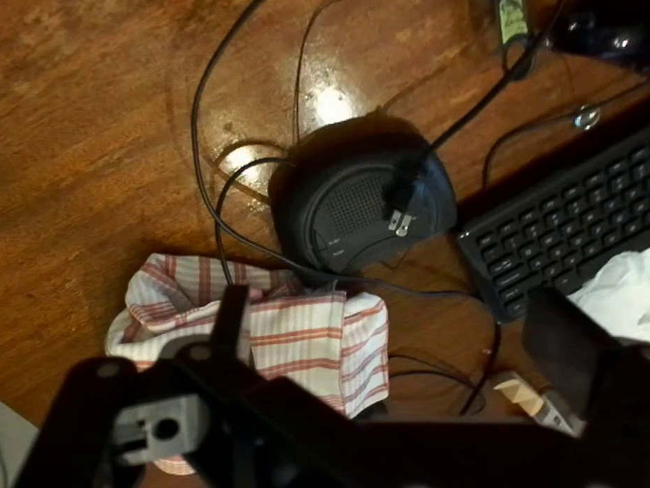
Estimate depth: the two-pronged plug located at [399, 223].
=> The depth is 0.360 m.
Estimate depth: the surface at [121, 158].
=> The depth is 0.366 m.
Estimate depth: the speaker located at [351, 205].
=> The depth is 0.367 m.
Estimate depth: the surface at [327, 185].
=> The depth is 0.359 m.
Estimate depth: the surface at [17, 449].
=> The depth is 1.470 m.
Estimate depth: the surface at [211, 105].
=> The depth is 0.361 m.
